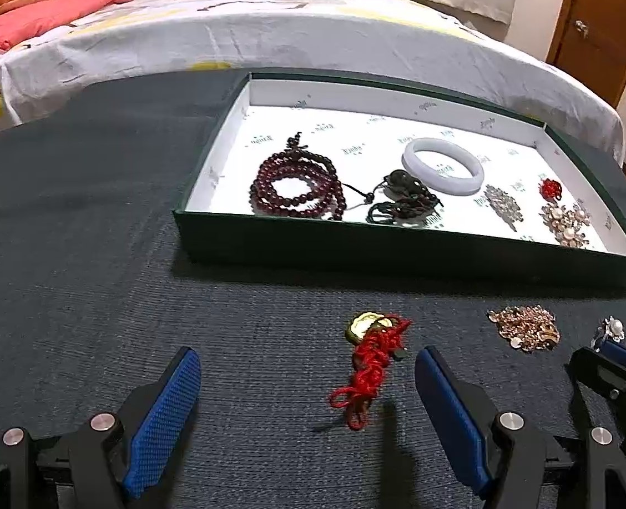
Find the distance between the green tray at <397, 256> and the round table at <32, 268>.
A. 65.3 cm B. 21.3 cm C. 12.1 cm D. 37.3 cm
B. 21.3 cm
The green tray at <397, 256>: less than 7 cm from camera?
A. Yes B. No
B. No
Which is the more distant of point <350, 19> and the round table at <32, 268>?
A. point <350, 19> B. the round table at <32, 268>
A. point <350, 19>
